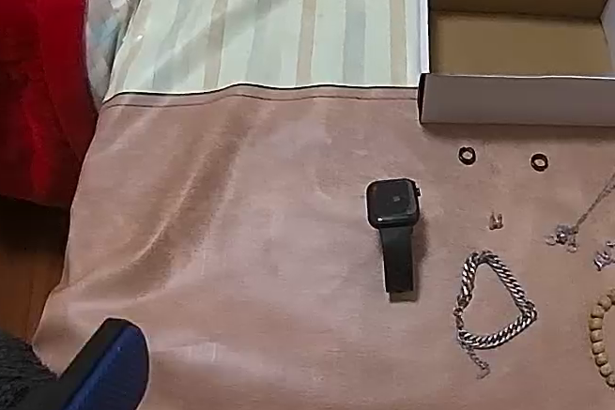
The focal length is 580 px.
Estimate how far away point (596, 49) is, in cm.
48.9
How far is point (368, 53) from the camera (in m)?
0.489
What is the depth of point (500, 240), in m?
0.415
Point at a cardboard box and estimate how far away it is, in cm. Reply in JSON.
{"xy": [519, 40], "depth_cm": 49.3}
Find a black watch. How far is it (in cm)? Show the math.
Position in the image: (389, 197)
Edges: (392, 179), (392, 293)
Apparent size = 293 - 179 = 114 px
Real size ≈ 7.7 cm
Depth = focal length * real size / apparent size = 580 * 7.7 / 114 = 39.2 cm
